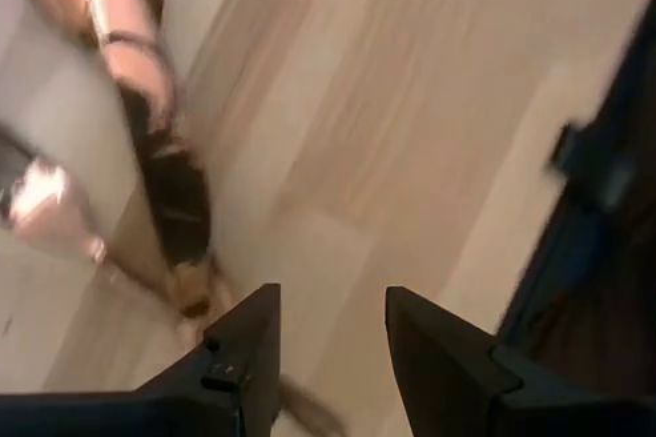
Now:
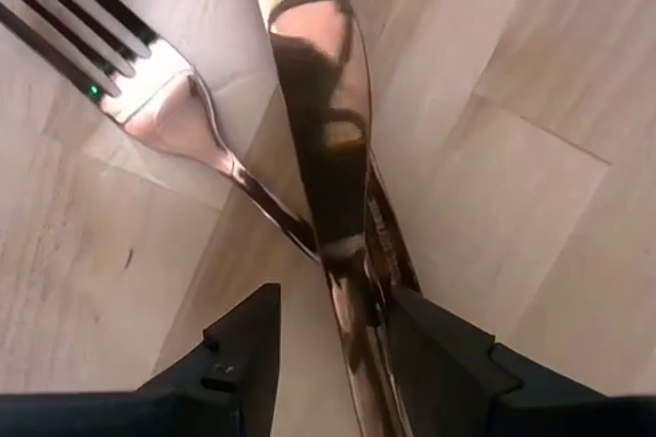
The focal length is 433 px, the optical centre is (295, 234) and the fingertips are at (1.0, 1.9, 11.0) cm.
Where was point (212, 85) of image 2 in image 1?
[86, 191]
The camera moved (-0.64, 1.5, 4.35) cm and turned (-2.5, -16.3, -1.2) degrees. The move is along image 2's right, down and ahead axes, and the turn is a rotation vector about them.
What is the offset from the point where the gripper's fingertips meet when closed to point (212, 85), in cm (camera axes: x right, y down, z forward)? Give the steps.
In image 1: (86, 191)
Lens distortion: small
With the camera's turn undone = (86, 191) rotated by (2.5, 16.3, 1.2) degrees = (223, 174)
Parallax in y = 174 - 85 = 89 px
Pixels from centre = 174 - 234 = -60 px
Depth = (focal length * move down - pixels from centre * move ahead) / parallax = (433 * 1.5 - (-60) * 4.35) / 89 = (649.5 - (-261)) / 89 = 910.5 / 89 = 10.2 cm
Right of the camera = (x - centre x) * depth / focal length = (212 - 295) * 10.2 / 433 = -2.0 cm
Down from the camera = (y - centre y) * depth / focal length = (85 - 234) * 10.2 / 433 = -3.5 cm
Offset = (right, down, depth) - fingertips = (-2.0, -3.5, 10.2) - (1.0, 1.9, 11.0) = (-3.0, -5.4, -0.8) cm
Between the fingers? no
